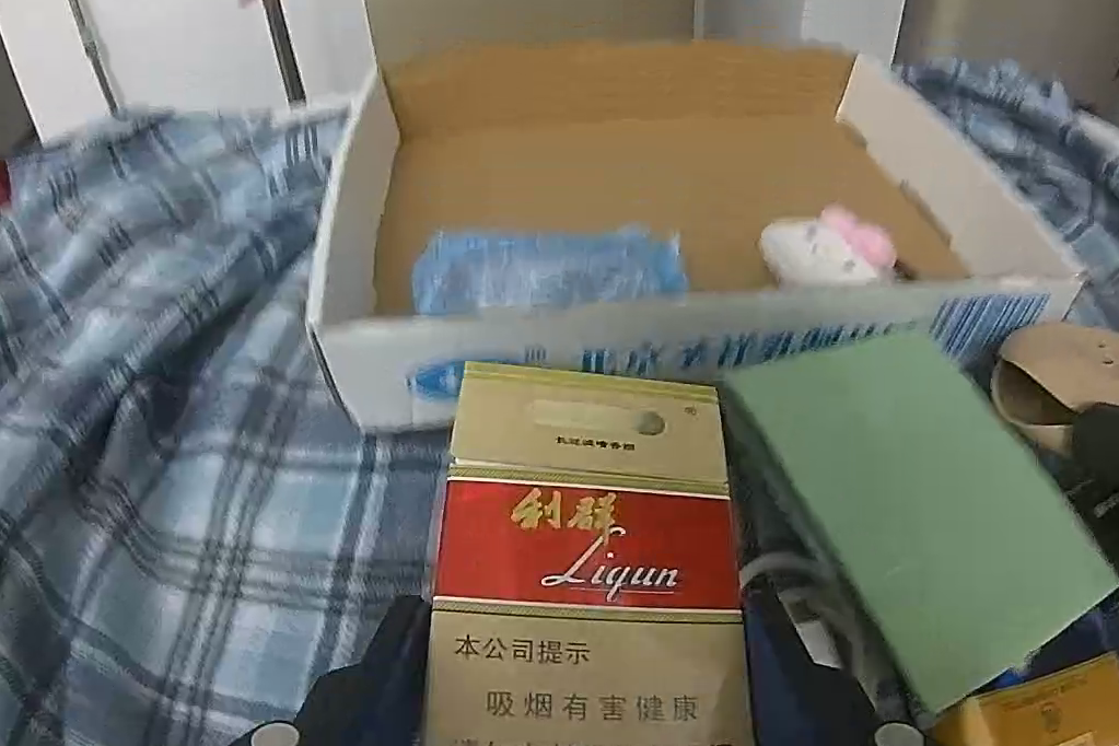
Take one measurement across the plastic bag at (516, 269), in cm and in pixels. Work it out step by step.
Actual span: about 7.9 cm
Edges: (411, 275), (681, 262)
Span in the image = sqrt((681 - 411)^2 + (275 - 262)^2) = 270 px
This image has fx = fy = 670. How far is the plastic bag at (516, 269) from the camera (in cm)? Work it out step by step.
Depth = focal length * actual span / span in the image = 670 * 7.9 / 270 = 19.6 cm
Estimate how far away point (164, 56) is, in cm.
113.1
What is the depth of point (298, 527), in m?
0.169
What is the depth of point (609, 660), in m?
0.109
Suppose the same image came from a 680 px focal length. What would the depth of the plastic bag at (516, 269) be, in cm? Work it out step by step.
Depth = focal length * actual span / span in the image = 680 * 7.9 / 270 = 19.9 cm
